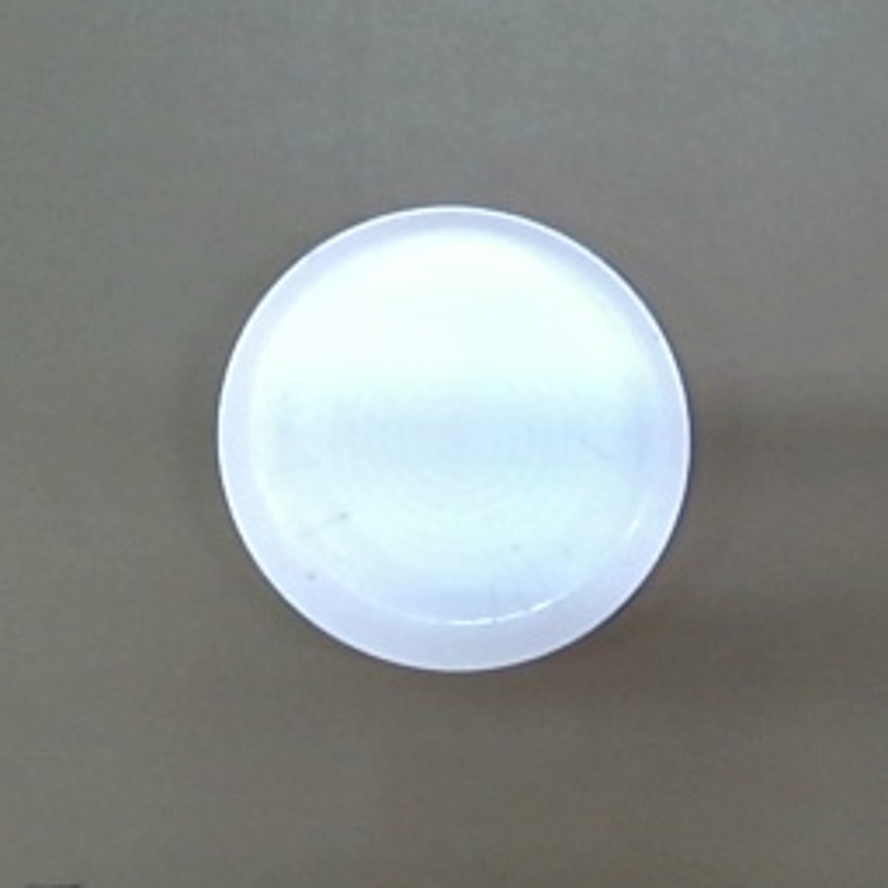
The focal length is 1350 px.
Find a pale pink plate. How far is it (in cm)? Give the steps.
Position in the image: (456, 442)
Edges: (286, 272), (619, 605)
Size in pixels = √((619 − 286)² + (605 − 272)²) = 471 px
Physical size ≈ 18.5 cm
Distance from the camera = focal length × physical size / size in pixels = 1350 × 18.5 / 471 = 53.0 cm
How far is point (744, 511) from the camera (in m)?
0.55
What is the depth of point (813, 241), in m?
0.53
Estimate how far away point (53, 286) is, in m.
0.53
